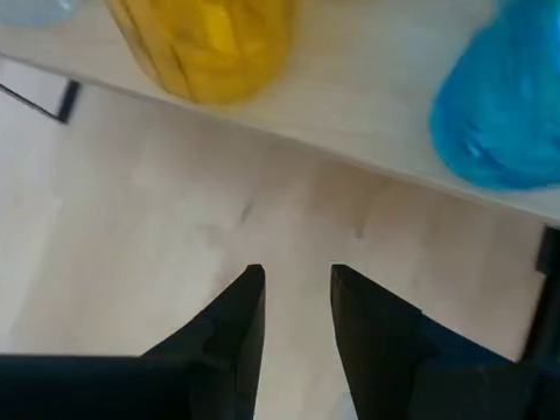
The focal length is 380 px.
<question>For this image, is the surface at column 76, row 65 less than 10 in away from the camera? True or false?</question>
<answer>true</answer>
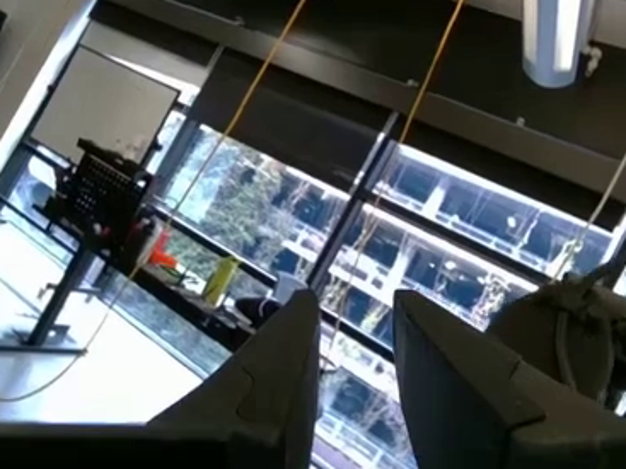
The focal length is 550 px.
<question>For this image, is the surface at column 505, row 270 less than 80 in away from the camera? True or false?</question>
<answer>false</answer>
